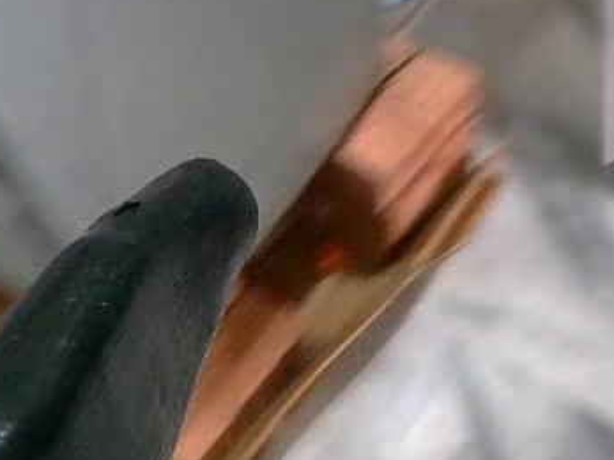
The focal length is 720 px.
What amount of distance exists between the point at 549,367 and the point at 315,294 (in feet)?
0.99

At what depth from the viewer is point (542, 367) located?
847 mm

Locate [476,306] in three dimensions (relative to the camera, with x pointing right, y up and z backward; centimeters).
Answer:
(21.5, -9.8, -89.5)

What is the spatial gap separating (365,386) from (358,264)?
6.12 inches

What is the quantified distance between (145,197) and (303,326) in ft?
2.52

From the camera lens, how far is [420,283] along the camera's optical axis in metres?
0.92

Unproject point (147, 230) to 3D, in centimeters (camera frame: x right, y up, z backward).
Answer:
(-1.7, 0.0, -7.9)

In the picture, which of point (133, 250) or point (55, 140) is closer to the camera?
point (133, 250)

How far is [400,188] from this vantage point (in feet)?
2.72

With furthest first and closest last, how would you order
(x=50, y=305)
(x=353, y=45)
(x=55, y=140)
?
(x=353, y=45) > (x=55, y=140) > (x=50, y=305)

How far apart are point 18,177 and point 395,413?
1.760 feet

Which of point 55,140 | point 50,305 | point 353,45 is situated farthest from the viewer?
point 353,45

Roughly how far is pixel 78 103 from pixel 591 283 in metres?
0.69

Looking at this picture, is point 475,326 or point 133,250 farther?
point 475,326

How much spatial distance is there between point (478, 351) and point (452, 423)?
94mm

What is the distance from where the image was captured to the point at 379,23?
79.2 centimetres

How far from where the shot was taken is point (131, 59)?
1.571 feet

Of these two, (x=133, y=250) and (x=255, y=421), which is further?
(x=255, y=421)

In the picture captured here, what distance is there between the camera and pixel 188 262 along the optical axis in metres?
0.09

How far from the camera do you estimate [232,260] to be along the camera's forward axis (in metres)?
0.10

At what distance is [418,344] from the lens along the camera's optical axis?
880 mm

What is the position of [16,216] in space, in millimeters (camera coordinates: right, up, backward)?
(-192, 10, -506)

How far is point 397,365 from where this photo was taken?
86.9 centimetres
